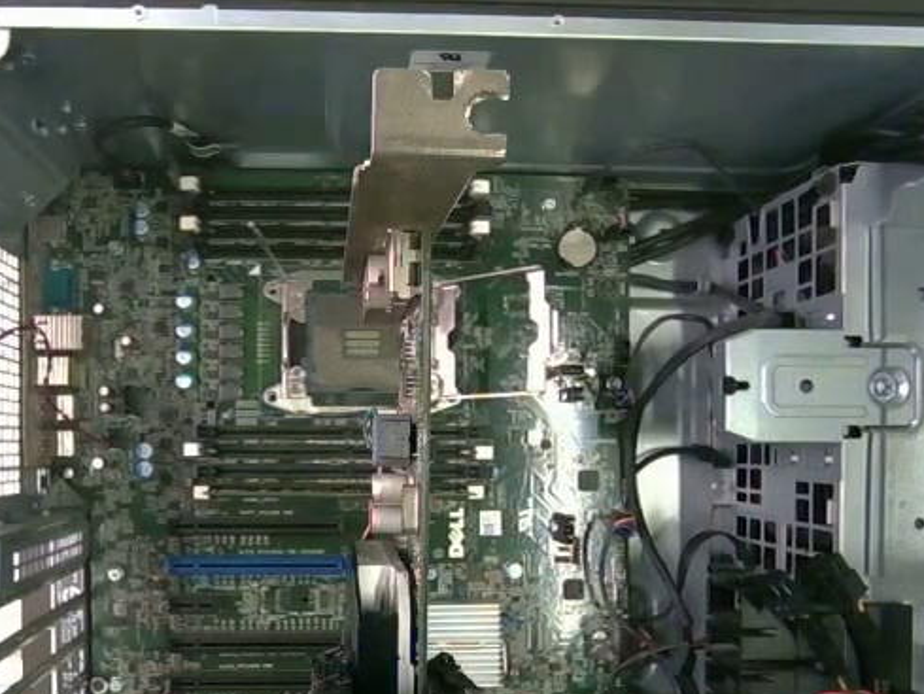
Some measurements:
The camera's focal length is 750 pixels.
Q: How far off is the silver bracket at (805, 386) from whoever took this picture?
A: 319 mm or so.
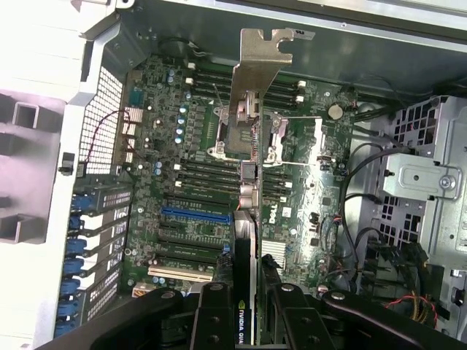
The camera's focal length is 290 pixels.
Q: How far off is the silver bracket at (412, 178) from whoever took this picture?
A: 316 mm or so.
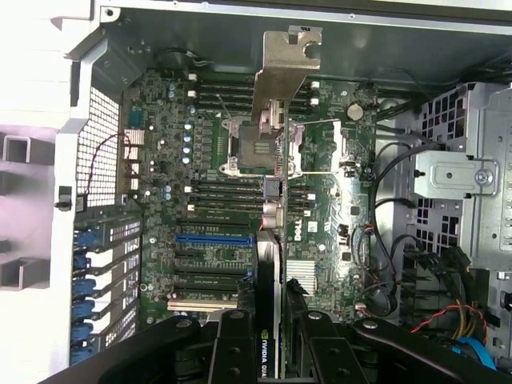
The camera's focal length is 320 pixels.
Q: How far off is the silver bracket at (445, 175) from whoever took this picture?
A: 316 mm or so.
